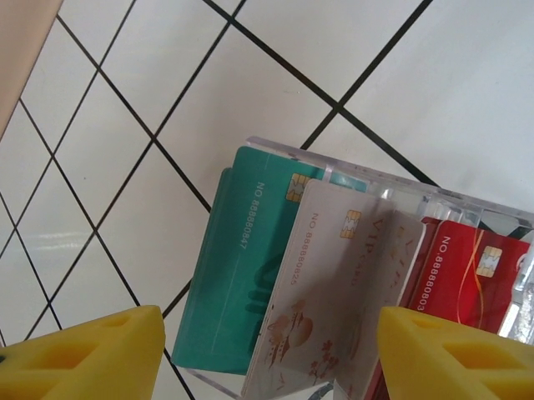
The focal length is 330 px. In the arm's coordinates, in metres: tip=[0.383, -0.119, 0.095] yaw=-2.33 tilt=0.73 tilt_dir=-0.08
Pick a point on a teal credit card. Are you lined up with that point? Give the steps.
Teal credit card: at (260, 192)
Spot straight below the gripper: (307, 303)
Gap right in the picture ≈ -0.015 m
Gap up in the picture ≈ 0.041 m
Picture right, in the arm's axes = (cos(yaw), sin(yaw)) = (cos(-2.33), sin(-2.33)) = (-0.688, -0.725)
Picture up, in the arm's axes = (-sin(yaw), cos(yaw)) = (0.725, -0.688)
Move = gap right × picture right + gap up × picture up = -0.015 × (-0.688, -0.725) + 0.041 × (0.725, -0.688) = (0.040, -0.017) m
Goal = tip + move = (0.383, -0.119) + (0.040, -0.017) = (0.423, -0.136) m
Distance to move = √(0.040² + (-0.017)²) = 0.043 m
Lined up (within 0.02 m)? 0.043 ≥ 0.02, so no
